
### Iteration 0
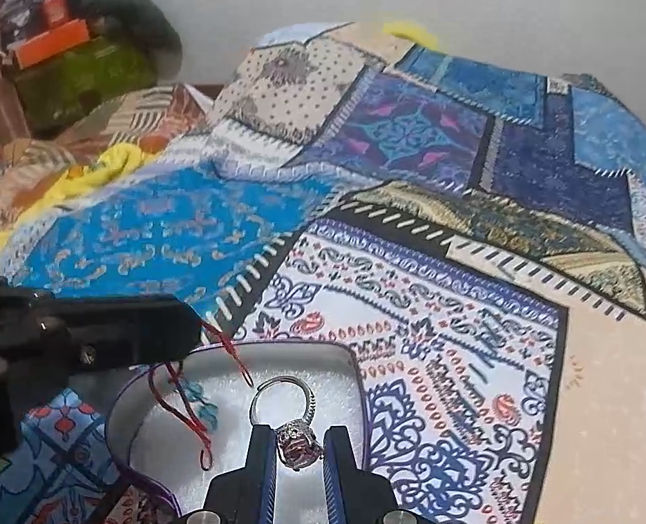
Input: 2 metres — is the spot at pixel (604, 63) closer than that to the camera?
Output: yes

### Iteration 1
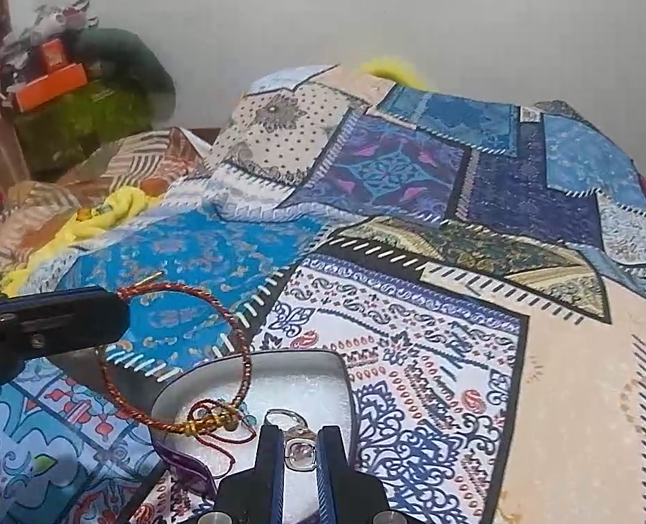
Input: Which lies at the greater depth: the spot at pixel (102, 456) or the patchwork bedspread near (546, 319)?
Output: the patchwork bedspread near (546, 319)
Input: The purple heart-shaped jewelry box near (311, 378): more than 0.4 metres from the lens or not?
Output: no
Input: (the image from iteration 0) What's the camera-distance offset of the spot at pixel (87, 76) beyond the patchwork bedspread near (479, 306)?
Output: 1.078 metres

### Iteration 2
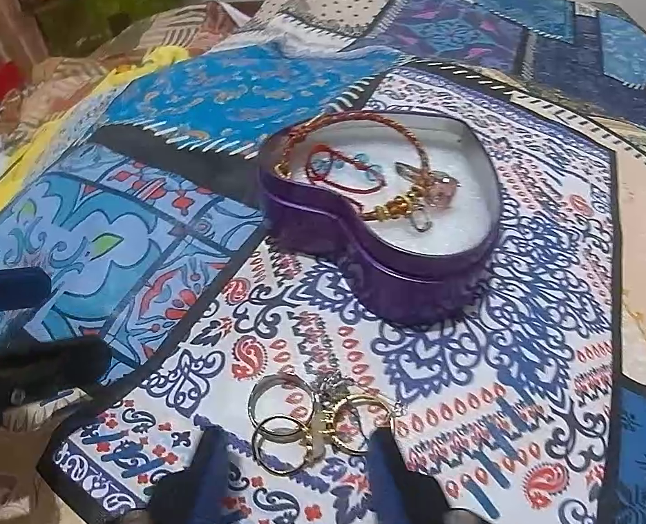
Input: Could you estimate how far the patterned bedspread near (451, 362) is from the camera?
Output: 0.139 metres
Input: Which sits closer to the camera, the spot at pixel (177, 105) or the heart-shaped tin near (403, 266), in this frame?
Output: the heart-shaped tin near (403, 266)
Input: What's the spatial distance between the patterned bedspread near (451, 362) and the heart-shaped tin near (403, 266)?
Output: 0.038 metres
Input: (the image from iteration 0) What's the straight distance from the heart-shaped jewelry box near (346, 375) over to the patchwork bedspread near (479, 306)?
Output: 0.113 metres
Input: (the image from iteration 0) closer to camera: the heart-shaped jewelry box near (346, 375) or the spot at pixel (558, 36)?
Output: the heart-shaped jewelry box near (346, 375)

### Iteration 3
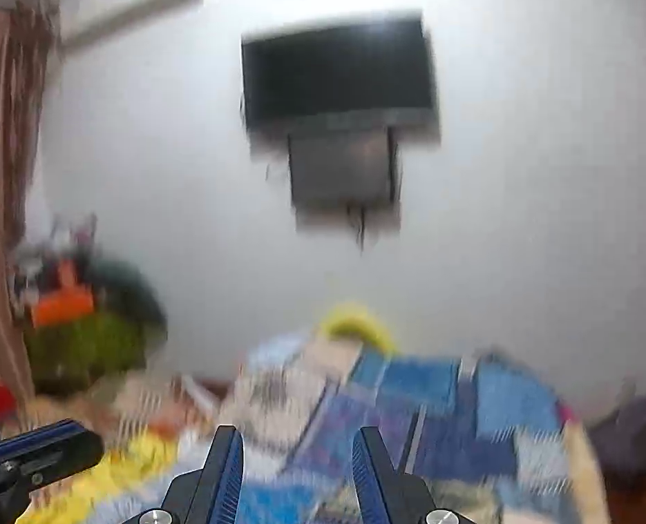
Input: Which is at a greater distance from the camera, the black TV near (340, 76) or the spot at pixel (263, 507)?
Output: the black TV near (340, 76)
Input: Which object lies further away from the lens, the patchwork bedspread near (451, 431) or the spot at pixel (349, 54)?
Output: the spot at pixel (349, 54)
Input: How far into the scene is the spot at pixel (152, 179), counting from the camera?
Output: 1.894 metres
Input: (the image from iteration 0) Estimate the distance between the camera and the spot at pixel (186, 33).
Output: 1.526 metres
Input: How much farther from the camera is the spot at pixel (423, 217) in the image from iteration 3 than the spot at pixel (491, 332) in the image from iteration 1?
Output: 1.331 metres
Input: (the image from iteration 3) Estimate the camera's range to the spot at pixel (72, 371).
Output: 1.572 metres
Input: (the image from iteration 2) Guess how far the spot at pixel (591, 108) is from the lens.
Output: 0.295 metres
